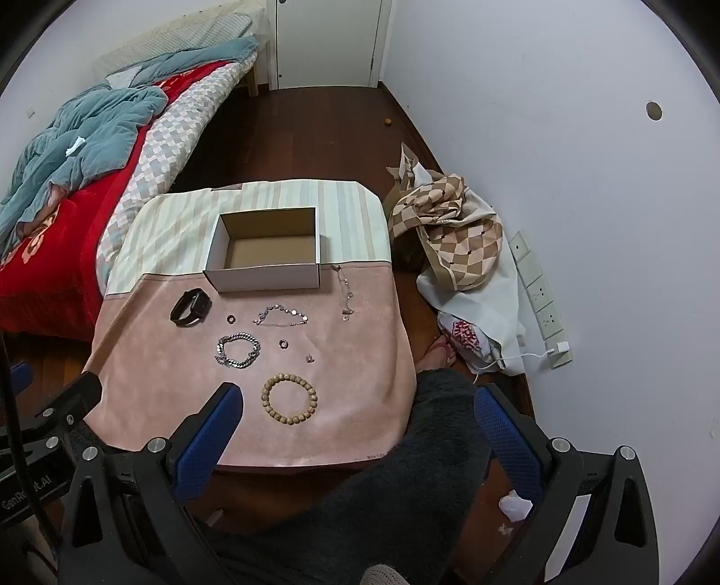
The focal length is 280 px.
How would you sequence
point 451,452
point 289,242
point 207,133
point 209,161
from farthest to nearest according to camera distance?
1. point 207,133
2. point 209,161
3. point 289,242
4. point 451,452

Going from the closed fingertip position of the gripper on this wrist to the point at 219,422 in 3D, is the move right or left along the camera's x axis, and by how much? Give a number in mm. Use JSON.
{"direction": "left", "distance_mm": 50}

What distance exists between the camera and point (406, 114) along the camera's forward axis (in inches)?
59.93

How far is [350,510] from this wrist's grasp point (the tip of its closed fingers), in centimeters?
25.6

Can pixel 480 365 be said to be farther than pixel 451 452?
Yes

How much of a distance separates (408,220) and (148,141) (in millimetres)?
894

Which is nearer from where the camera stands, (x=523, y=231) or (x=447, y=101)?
(x=523, y=231)

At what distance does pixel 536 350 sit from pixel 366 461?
2.238 feet

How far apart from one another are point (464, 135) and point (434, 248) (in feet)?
2.02

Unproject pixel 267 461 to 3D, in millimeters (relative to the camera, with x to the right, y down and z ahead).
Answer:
(-126, 215, 328)

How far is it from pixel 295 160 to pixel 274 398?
4.234 feet

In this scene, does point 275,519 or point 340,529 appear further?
point 275,519

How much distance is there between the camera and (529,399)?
0.77 meters

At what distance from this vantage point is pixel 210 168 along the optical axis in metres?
1.22

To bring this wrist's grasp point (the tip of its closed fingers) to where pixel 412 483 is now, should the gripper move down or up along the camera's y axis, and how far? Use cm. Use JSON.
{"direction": "down", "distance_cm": 17.5}

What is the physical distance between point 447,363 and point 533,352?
295 millimetres

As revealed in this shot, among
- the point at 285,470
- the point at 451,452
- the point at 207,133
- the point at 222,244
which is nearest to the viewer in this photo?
the point at 451,452

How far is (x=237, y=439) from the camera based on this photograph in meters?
0.34

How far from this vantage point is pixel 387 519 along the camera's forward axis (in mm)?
250

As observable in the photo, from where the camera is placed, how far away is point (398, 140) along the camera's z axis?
1.47 metres

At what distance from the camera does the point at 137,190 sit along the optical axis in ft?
1.67

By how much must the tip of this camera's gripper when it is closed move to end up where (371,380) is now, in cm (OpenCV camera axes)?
(1.8, 7.3, 26.7)

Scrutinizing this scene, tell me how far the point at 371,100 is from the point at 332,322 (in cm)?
209.7

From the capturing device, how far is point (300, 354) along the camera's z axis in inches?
15.91

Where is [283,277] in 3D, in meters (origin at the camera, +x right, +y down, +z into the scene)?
(-0.115, -0.044, 0.417)

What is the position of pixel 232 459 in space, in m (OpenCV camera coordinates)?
(-0.178, 0.218, 0.321)

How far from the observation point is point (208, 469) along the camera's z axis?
7.1 cm
